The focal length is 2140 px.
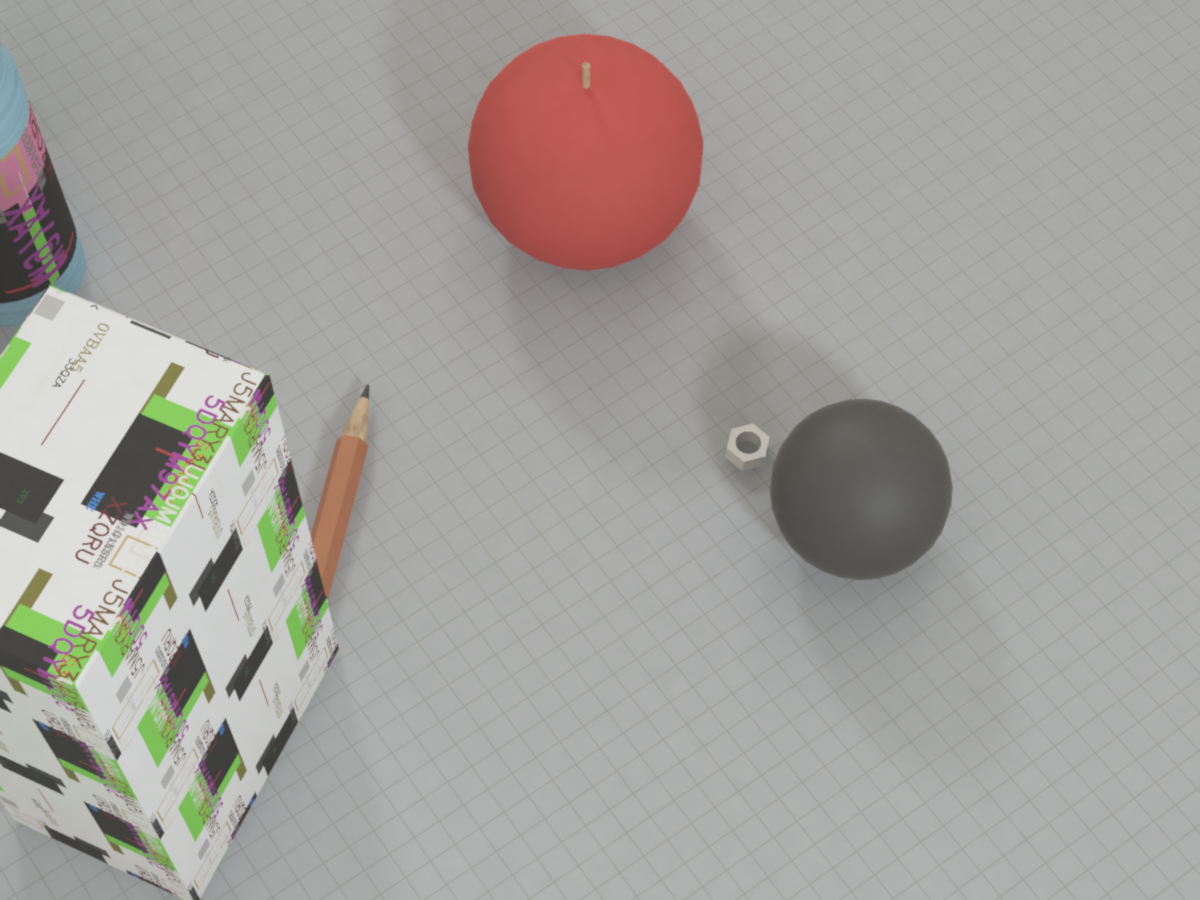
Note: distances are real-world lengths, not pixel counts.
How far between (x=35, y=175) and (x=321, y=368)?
4.44 inches

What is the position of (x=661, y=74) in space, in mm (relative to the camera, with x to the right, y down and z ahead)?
(20, -123, 703)

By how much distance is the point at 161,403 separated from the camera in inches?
20.42

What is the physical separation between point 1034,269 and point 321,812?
307mm

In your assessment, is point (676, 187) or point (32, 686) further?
point (676, 187)

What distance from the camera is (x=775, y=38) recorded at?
2.597 ft

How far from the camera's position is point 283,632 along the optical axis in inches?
24.13

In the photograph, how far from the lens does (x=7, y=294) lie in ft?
2.337

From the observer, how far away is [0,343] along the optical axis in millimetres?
727

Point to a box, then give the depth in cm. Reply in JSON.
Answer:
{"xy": [146, 591], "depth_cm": 50.2}

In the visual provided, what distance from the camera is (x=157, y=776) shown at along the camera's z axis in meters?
0.558

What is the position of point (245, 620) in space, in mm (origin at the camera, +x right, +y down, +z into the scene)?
(-96, 46, 577)

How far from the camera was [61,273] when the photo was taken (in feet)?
2.367

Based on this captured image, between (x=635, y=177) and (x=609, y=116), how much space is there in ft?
0.069

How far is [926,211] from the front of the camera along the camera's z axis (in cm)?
75.5

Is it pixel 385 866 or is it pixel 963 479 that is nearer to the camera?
pixel 385 866

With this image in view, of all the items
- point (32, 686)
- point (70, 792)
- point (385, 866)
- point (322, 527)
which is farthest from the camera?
point (322, 527)

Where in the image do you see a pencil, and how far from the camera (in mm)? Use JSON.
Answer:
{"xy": [340, 492], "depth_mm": 689}
